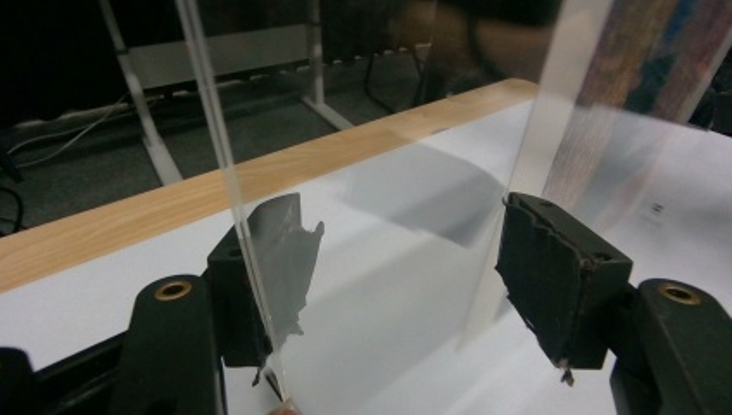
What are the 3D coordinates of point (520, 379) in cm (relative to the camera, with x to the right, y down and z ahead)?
(8.3, 9.2, 19.8)

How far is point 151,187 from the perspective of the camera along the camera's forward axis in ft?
4.44

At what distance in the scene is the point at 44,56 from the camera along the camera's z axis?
1.55 m

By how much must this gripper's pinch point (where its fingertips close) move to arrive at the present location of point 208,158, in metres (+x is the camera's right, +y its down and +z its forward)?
(-0.653, -0.206, 1.420)

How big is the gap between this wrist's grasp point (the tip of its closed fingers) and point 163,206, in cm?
28.2

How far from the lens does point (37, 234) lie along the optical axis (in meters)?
0.29

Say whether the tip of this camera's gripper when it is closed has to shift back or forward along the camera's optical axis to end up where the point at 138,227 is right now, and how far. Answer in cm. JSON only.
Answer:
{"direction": "forward", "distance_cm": 19.0}

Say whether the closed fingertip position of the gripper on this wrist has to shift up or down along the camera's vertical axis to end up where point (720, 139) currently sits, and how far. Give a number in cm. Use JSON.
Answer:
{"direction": "up", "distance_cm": 8.5}

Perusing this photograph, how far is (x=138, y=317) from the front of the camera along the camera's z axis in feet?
0.20

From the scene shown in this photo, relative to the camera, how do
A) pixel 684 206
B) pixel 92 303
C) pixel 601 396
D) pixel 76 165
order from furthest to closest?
pixel 76 165
pixel 684 206
pixel 92 303
pixel 601 396

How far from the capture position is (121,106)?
1.77 meters

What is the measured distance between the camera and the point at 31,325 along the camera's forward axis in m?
0.21

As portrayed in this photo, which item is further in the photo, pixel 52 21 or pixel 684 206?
pixel 52 21

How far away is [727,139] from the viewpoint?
17.07 inches

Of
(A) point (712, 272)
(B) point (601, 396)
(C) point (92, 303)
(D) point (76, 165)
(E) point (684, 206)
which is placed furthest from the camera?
(D) point (76, 165)

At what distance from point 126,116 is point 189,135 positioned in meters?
0.36

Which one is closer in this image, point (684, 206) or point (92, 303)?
point (92, 303)

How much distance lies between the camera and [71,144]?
1548mm

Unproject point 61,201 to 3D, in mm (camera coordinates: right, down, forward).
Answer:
(-1044, -18, 1276)

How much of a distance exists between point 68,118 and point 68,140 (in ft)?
0.74

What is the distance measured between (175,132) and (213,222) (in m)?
1.62

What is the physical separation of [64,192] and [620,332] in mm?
1664

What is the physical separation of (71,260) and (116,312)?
0.285ft

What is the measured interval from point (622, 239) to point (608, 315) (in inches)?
10.63

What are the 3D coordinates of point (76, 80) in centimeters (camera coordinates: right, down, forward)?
(-127.9, -56.2, 164.8)

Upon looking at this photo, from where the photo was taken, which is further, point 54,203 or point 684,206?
point 54,203

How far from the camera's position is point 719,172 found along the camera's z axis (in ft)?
1.23
